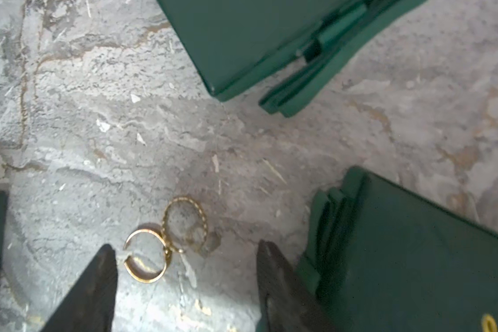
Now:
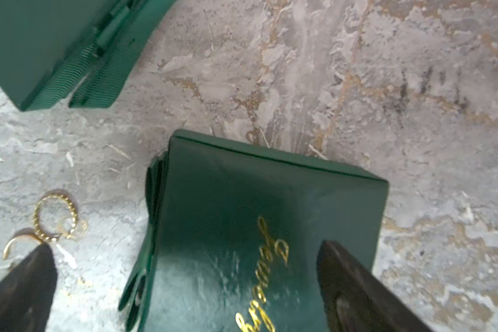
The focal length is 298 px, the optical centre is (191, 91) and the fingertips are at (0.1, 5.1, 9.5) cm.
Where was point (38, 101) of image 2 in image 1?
[228, 91]
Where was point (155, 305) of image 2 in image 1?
out of view
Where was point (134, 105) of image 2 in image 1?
[304, 123]
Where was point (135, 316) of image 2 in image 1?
out of view
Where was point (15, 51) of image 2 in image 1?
[221, 30]
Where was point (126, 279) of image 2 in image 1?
[254, 325]
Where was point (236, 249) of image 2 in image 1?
out of view
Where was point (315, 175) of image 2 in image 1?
out of view
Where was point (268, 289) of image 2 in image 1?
out of view
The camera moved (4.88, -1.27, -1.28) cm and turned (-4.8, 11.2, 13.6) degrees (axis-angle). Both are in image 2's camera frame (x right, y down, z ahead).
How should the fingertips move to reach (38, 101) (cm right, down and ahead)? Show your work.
Same point in image 1: (228, 91)
Lens distortion: small
Without the rotation = (228, 91) rotated by (4.8, -11.2, -13.6) degrees = (166, 64)
Disparity in x = 166 − 38 = 128 px
Pixels from centre = 166 − 191 = -25 px
Depth = (focal length × move right − pixels from centre × move ahead) ÷ disparity = (298 × 4.88 − (-25) × (-1.28)) ÷ 128 = (1454.24 − 32) ÷ 128 = 1422.24 ÷ 128 = 11.1 cm
Right of the camera = (x − centre x) × depth ÷ focal length = (38 − 191) × 11.1 ÷ 298 = -5.7 cm
Down from the camera = (y − centre y) × depth ÷ focal length = (101 − 91) × 11.1 ÷ 298 = 0.4 cm
Offset = (right, down, depth) − fingertips = (-5.7, 0.4, 11.1) − (0.1, 5.1, 9.5) = (-5.8, -4.7, 1.6) cm
Between the fingers? no
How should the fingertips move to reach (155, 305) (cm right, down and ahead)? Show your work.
Same point in image 1: out of view, so can't triangulate
Depth by eye ≈ 11.7 cm
Right of the camera ≈ -1.4 cm
Down from the camera ≈ 7.9 cm
Offset = (right, down, depth) − fingertips = (-1.4, 7.9, 11.7) − (0.1, 5.1, 9.5) = (-1.5, 2.8, 2.2) cm
Between the fingers? no
